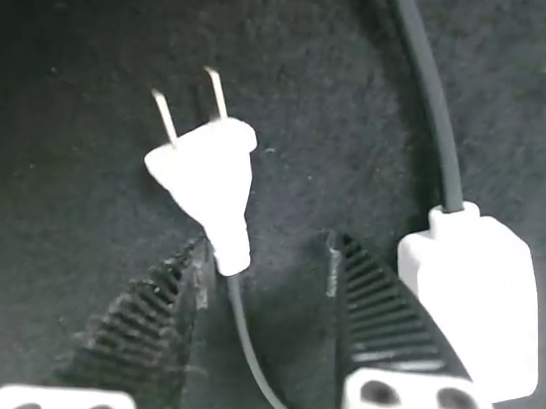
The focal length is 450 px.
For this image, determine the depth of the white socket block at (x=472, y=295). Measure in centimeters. 11.6cm
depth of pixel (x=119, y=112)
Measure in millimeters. 108mm
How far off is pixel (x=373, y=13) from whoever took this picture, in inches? 4.1in
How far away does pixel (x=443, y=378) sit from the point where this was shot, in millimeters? 81mm
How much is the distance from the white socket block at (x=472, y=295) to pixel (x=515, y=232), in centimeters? 2.8cm
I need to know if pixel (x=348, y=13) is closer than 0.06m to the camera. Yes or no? No
